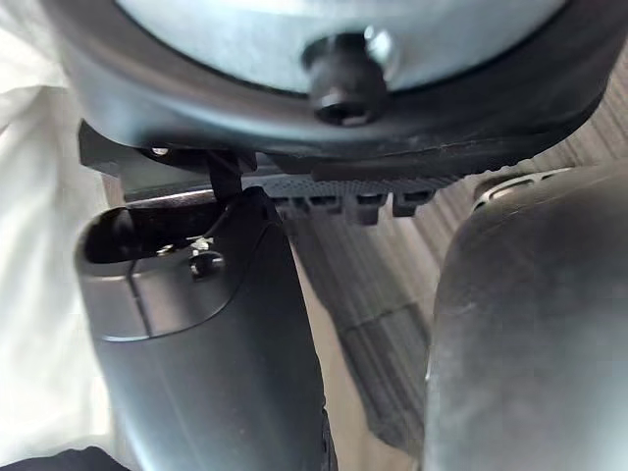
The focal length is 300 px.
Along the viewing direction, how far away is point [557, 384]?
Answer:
87 mm, roughly.
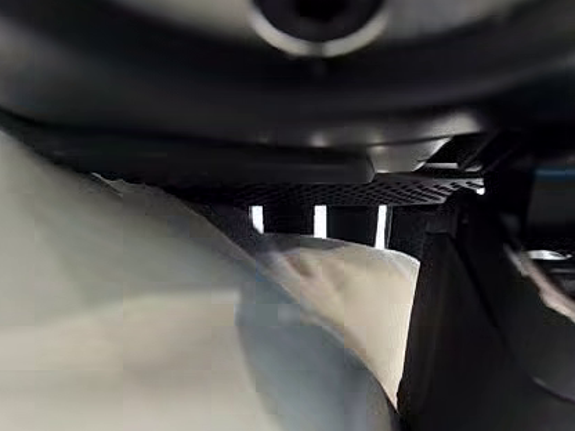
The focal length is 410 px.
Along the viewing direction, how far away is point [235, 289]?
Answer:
71 mm, roughly.
